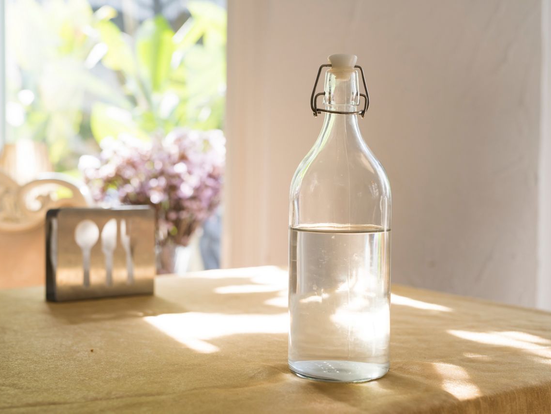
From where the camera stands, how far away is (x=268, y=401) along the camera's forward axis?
52 centimetres

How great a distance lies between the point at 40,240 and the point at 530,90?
1.51 meters

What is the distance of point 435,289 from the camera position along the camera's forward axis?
1606mm

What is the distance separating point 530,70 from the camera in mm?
1397

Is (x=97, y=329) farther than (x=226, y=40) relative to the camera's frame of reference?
No

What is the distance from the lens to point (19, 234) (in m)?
1.91

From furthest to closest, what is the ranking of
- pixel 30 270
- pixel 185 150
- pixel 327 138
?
pixel 185 150 > pixel 30 270 > pixel 327 138

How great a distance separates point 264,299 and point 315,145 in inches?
19.8

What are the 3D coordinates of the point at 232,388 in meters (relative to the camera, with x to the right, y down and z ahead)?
(-0.04, 0.17, 0.56)

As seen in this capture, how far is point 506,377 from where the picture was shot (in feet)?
1.96

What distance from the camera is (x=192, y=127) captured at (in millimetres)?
3840

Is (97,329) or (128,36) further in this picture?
(128,36)

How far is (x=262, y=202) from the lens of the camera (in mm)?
2439

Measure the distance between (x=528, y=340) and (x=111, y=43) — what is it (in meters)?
3.23

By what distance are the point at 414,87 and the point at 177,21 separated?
8.23 ft

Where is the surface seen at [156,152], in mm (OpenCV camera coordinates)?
(-574, -264, 2879)

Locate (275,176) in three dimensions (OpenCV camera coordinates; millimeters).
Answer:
(-1, -113, 2248)

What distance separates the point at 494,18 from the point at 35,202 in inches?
59.7

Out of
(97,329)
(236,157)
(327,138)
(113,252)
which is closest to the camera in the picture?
(327,138)

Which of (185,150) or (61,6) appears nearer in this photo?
(185,150)

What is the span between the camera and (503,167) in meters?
1.45

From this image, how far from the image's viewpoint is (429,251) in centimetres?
161

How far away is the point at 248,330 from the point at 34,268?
133 cm
